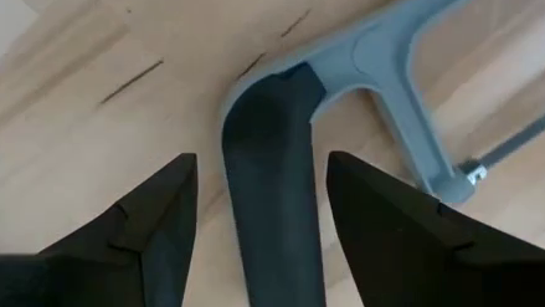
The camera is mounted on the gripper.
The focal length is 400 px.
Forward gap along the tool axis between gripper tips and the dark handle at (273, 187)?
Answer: 10 millimeters
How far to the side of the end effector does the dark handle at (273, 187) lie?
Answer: 4 millimeters to the right
